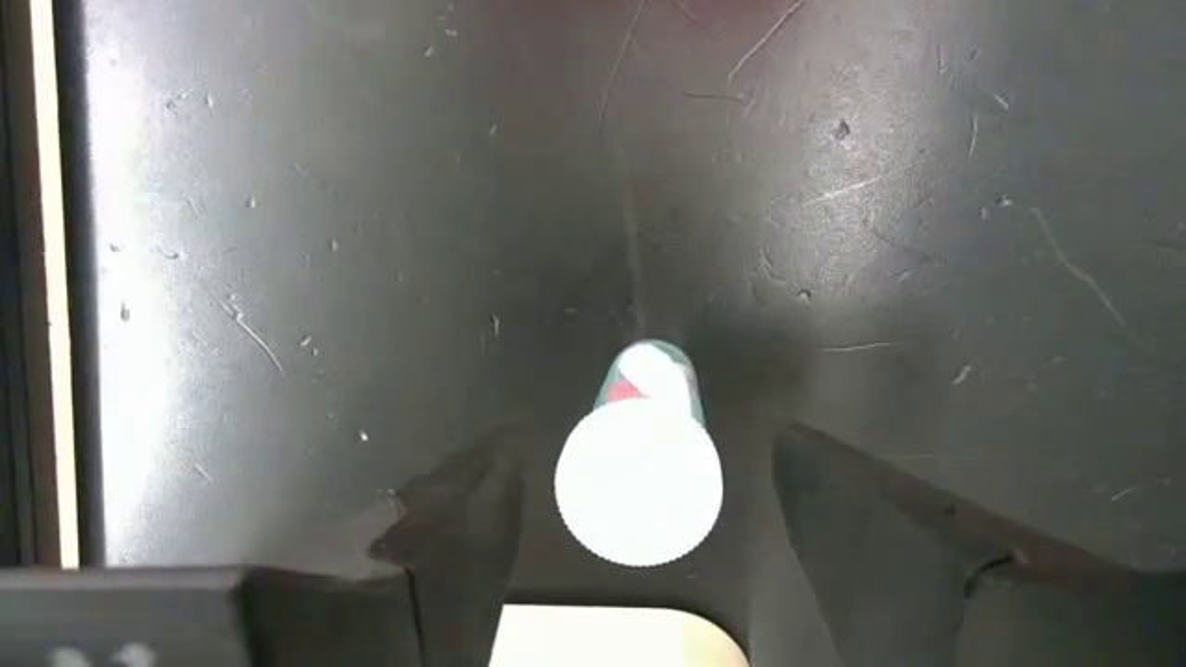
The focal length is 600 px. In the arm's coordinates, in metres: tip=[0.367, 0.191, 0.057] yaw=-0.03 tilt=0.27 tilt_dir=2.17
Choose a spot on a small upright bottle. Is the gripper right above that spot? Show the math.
Small upright bottle: at (638, 486)
Spot straight below the gripper: (653, 443)
Error right in the picture ≈ -0.002 m
Error up in the picture ≈ -0.004 m
Picture right, in the arm's axes = (cos(yaw), sin(yaw)) = (cos(-0.03), sin(-0.03)) = (1.000, -0.030)
Picture up, in the arm's axes = (-sin(yaw), cos(yaw)) = (0.030, 1.000)
Move = error right × picture right + error up × picture up = -0.002 × (1.000, -0.030) + (-0.004) × (0.030, 1.000) = (-0.002, -0.004) m
New position = tip + move = (0.367, 0.191) + (-0.002, -0.004) = (0.365, 0.187) m
Length of the move = √((-0.002)² + (-0.004)²) = 0.004 m
Lined up (within 0.02 m)? 0.004 < 0.02, so yes
